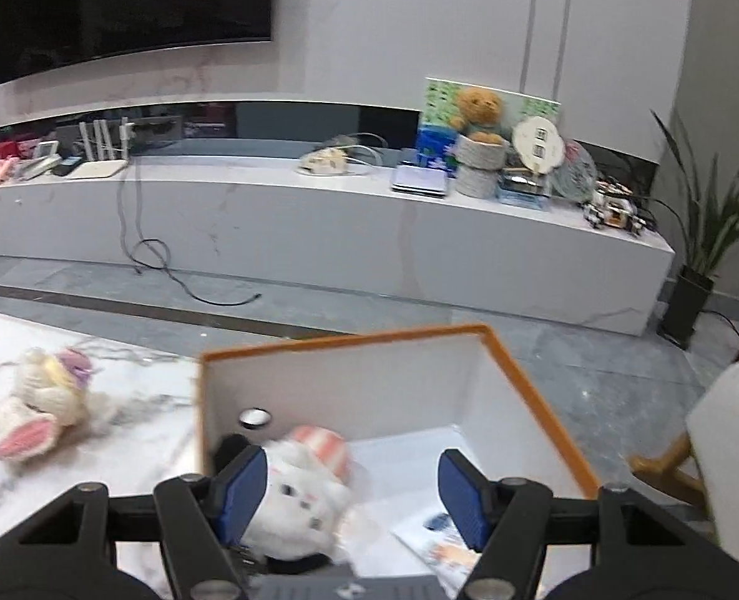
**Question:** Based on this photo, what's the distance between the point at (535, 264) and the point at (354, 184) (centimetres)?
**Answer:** Approximately 54.2 cm.

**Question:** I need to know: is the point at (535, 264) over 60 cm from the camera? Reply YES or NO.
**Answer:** YES.

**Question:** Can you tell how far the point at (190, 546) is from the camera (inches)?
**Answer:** Approximately 2.5 in.

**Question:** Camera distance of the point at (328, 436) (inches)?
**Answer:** Approximately 12.9 in.

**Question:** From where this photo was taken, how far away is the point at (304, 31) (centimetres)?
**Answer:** Approximately 122.1 cm.

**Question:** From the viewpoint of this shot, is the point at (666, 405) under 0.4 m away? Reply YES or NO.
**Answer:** NO.

